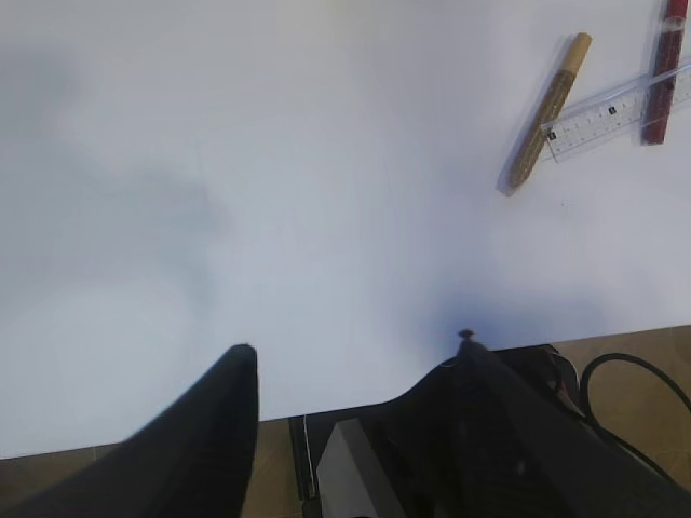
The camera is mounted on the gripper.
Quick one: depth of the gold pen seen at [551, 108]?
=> Approx. 15.0 inches.
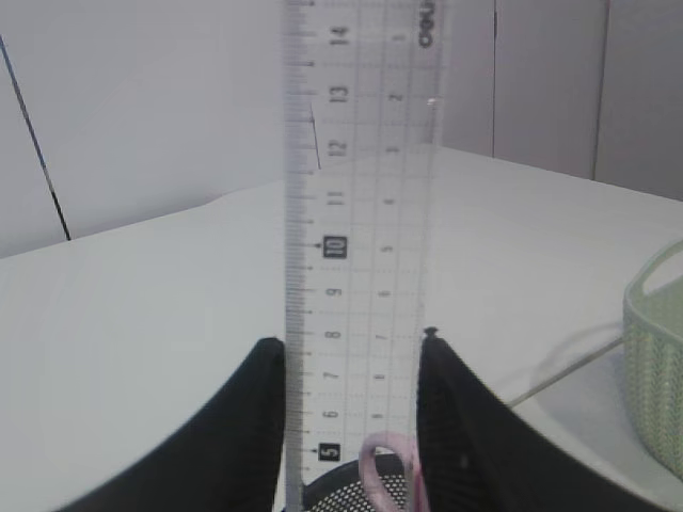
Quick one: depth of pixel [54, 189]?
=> Approx. 27.4 inches.
